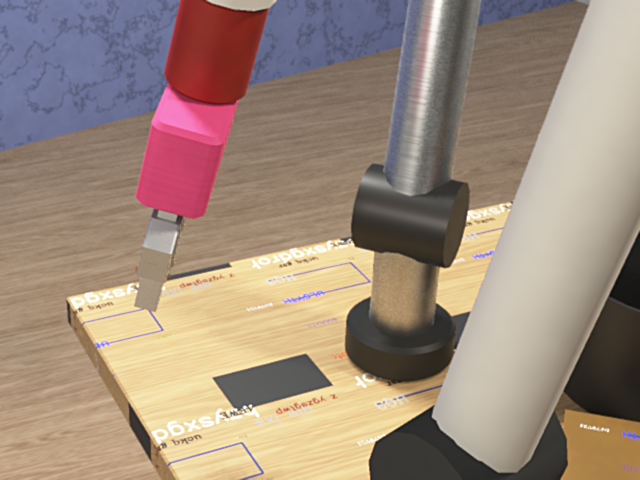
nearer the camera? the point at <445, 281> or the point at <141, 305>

The point at <141, 305>

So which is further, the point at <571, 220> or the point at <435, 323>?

The point at <435, 323>

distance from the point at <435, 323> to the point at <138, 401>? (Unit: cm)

26.7 centimeters

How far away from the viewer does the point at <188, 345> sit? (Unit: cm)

108.7 centimeters

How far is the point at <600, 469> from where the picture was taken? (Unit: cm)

91.4 centimeters

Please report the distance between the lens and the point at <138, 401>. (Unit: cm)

101.2 centimeters

